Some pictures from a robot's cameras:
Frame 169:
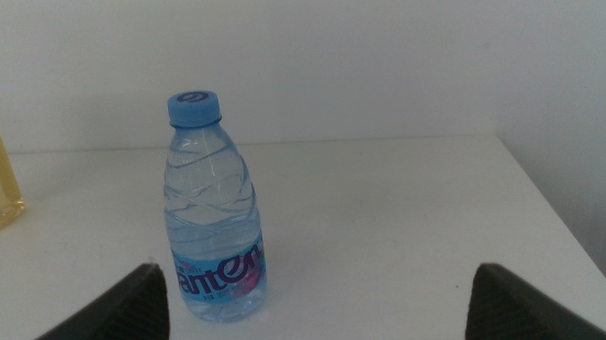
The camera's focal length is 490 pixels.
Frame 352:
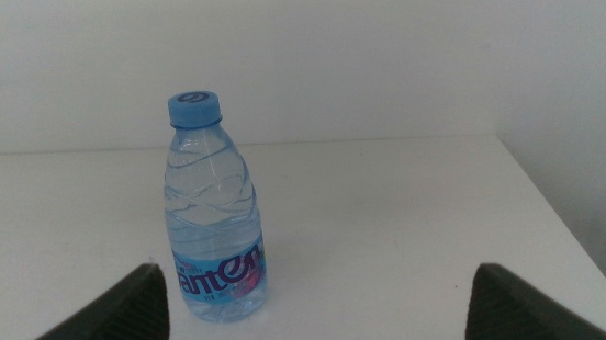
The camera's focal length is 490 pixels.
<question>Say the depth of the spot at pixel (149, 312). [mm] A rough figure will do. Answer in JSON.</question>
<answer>{"value_mm": 105}</answer>
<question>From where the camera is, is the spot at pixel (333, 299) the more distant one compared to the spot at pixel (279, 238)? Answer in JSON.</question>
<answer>{"value": false}</answer>
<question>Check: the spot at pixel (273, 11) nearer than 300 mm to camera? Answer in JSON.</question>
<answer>{"value": false}</answer>
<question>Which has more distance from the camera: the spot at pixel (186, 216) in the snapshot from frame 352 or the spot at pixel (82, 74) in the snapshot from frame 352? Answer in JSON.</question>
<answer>{"value": "spot at pixel (82, 74) in the snapshot from frame 352"}</answer>
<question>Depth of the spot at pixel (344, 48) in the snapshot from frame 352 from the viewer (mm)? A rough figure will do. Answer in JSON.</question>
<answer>{"value_mm": 595}</answer>
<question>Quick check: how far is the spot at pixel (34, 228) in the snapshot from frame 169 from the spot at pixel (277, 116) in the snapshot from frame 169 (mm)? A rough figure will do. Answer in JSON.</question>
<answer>{"value_mm": 306}</answer>
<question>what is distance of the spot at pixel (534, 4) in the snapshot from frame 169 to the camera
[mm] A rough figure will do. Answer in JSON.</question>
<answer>{"value_mm": 569}</answer>
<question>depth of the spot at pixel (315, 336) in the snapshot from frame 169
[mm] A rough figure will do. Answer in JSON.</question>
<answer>{"value_mm": 348}</answer>
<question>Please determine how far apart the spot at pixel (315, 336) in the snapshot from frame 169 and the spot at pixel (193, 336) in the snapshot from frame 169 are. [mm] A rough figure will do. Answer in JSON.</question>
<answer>{"value_mm": 87}</answer>
